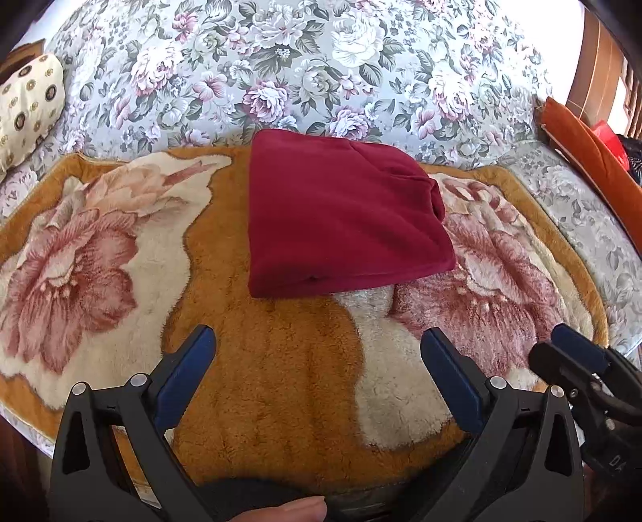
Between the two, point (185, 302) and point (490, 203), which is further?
point (490, 203)

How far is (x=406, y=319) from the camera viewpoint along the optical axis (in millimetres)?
193

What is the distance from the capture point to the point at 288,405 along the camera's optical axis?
0.14 m

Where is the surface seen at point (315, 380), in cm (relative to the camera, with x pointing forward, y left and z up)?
(15.4, 0.1, -8.0)

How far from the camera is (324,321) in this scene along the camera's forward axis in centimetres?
18.4

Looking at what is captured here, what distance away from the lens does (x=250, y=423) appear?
0.13 meters

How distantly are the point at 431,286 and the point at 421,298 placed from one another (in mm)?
20

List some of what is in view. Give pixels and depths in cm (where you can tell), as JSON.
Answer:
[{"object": "dark red garment", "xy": [341, 217], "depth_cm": 19.7}, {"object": "cream patterned cushion", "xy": [27, 109]}, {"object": "orange cushion", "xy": [582, 141]}, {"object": "orange floral blanket", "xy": [280, 382], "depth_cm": 15.1}, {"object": "floral sofa", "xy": [321, 72], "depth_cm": 34.1}]

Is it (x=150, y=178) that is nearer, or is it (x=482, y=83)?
(x=150, y=178)

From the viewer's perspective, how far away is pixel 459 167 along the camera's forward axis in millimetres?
455

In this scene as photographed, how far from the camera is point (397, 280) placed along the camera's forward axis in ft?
0.67

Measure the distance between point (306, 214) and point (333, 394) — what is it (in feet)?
0.45

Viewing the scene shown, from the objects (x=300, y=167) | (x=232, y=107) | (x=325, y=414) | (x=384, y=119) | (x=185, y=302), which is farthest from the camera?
(x=384, y=119)

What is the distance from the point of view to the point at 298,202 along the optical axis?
20.4 centimetres

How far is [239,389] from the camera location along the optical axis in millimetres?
143

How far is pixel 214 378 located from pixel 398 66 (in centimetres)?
55.0

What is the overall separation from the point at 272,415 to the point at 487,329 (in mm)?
206

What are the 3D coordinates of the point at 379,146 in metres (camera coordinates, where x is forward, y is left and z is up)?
(0.294, -0.081, 0.154)
